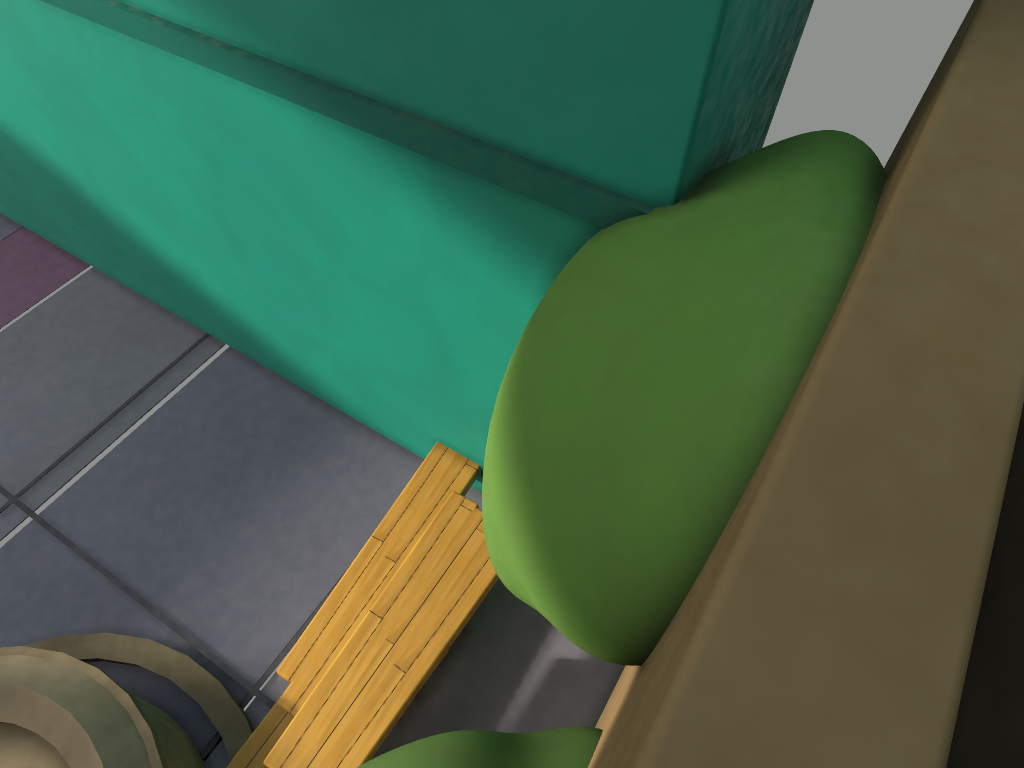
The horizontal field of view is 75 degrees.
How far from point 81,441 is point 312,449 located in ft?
2.668

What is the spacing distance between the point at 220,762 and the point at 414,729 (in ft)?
1.684

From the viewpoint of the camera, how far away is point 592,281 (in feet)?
3.105

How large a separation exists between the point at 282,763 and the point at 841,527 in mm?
1510

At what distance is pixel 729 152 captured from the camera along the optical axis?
117.0 centimetres

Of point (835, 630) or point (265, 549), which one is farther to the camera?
point (265, 549)

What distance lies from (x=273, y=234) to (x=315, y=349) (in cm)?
48.3

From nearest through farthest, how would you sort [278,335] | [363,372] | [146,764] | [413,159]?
[413,159]
[146,764]
[363,372]
[278,335]

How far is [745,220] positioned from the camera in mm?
839

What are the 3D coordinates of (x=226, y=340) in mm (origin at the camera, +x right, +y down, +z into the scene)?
(-1101, -168, 2562)

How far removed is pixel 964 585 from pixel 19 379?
9.784 feet

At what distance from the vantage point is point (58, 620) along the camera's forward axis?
6.482 feet

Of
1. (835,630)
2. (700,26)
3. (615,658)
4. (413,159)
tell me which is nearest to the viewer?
(835,630)

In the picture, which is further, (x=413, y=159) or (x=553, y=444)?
(x=413, y=159)

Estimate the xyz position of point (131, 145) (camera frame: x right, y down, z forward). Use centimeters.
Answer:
(-105.2, -65.9, 183.6)

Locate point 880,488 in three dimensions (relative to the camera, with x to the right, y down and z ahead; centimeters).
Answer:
(26.0, 7.4, 46.8)

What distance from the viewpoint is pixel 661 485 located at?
2.199 ft

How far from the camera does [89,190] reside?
2.245 metres

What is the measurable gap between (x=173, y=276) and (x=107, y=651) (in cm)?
125.1

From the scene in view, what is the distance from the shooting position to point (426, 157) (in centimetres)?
121.6

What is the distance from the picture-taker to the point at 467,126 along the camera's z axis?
1.108 m

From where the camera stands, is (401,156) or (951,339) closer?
(951,339)

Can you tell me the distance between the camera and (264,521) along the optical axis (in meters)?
2.164
